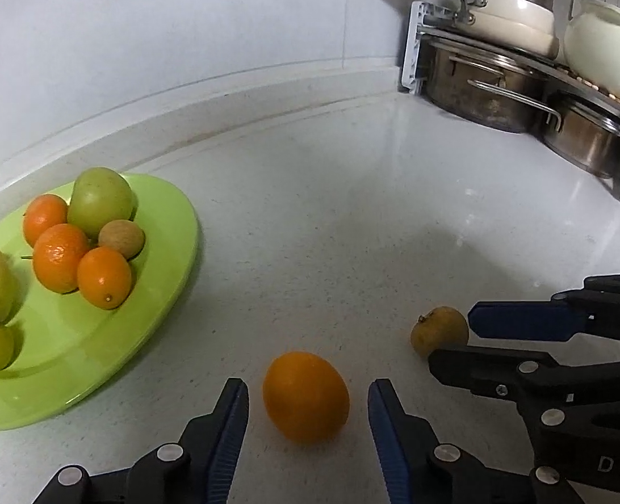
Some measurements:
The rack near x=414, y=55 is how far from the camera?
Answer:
49 cm.
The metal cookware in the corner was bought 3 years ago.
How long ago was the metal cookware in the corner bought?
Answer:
3 years ago
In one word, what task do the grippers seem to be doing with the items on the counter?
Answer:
sorting
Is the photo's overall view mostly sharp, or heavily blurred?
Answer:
mostly sharp
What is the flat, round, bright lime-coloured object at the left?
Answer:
a plate
